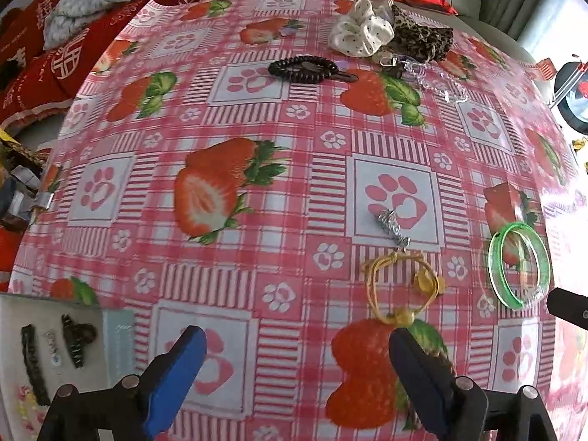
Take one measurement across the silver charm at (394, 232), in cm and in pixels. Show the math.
Real span ≈ 3.0 cm
Endpoints: (382, 211), (404, 249)
Apparent span = sqrt((404 - 382)^2 + (249 - 211)^2) = 44 px
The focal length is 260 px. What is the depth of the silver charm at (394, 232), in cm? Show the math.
Depth = focal length * real span / apparent span = 260 * 3.0 / 44 = 17.7 cm
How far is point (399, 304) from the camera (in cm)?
15.7
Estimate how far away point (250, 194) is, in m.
0.172
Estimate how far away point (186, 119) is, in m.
0.190
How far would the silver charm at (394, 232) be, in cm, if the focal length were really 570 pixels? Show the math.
Depth = focal length * real span / apparent span = 570 * 3.0 / 44 = 38.9 cm
